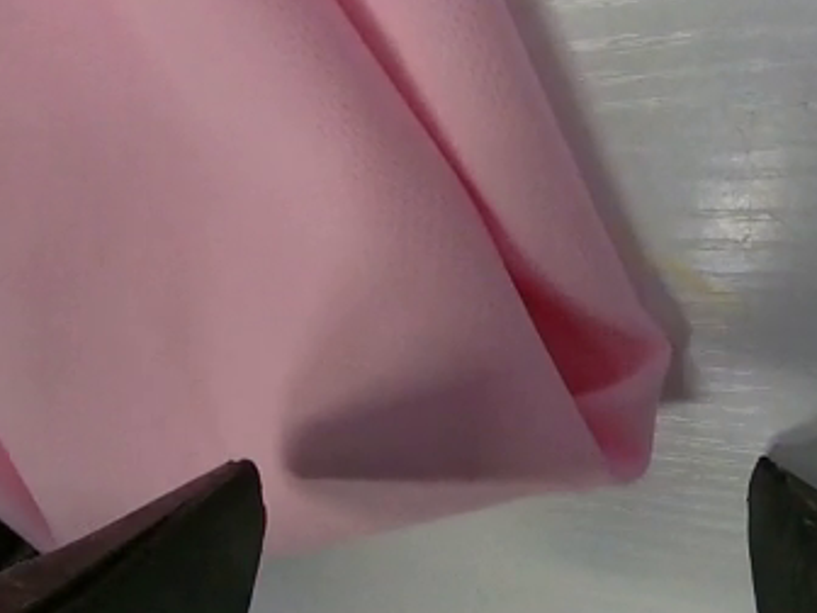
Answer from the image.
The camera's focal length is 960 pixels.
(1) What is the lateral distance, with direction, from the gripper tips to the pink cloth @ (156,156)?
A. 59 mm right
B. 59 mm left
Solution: B
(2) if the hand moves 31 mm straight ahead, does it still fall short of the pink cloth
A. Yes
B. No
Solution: A
